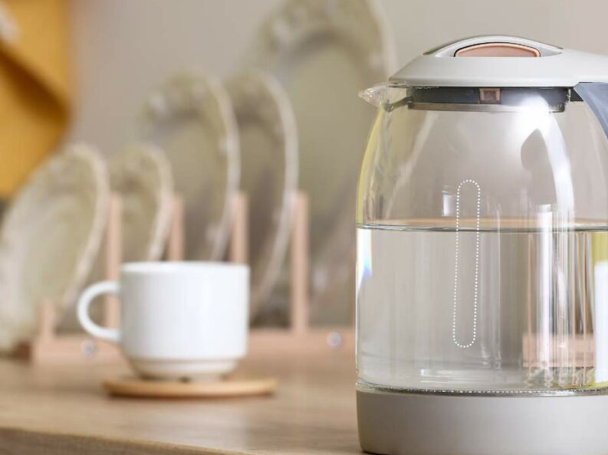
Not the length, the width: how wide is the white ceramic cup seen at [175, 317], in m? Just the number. 0.077
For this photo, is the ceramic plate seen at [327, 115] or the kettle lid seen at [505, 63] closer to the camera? kettle lid
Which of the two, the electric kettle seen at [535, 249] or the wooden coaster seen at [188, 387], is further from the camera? wooden coaster
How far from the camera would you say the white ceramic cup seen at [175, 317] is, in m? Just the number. 1.202
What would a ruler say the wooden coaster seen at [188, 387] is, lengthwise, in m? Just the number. 0.111
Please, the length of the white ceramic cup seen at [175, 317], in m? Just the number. 0.113
